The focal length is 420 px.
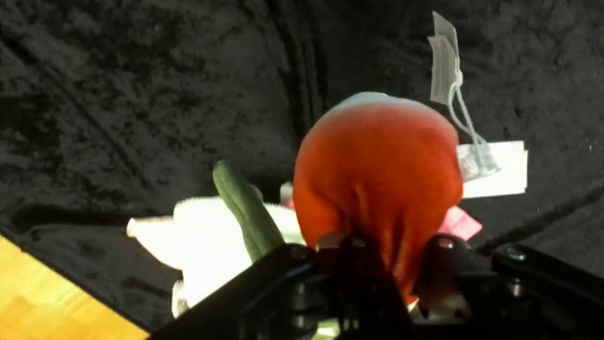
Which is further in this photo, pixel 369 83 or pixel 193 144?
pixel 193 144

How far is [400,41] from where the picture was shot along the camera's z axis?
0.301m

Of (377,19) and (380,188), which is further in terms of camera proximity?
(377,19)

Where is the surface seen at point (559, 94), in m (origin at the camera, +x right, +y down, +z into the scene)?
(0.194, -0.057, 0.316)

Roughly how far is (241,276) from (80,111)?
0.288 metres

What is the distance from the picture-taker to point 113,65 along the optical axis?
0.317m

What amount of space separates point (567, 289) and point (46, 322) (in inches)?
20.73

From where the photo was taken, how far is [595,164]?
0.344 metres

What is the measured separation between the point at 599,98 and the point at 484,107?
0.083 metres

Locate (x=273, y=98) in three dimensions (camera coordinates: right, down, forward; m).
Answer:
(-0.022, -0.056, 0.326)

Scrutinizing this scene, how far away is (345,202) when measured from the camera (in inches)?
5.71

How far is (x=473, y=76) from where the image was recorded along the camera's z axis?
31.2 cm

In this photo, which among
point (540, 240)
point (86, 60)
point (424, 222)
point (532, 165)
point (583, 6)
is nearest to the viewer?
point (424, 222)

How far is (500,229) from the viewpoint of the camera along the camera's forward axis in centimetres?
38.1

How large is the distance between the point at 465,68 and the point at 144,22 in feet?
0.772

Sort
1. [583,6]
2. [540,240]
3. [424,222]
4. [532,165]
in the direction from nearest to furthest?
[424,222]
[583,6]
[532,165]
[540,240]

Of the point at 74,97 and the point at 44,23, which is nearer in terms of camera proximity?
the point at 44,23

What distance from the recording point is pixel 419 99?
1.058 feet

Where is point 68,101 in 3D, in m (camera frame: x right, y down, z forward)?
(-0.185, -0.055, 0.333)

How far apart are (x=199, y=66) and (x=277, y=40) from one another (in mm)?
62

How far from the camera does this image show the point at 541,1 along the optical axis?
284 millimetres

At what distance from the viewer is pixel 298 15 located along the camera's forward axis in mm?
294

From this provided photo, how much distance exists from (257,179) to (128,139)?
11.2 centimetres
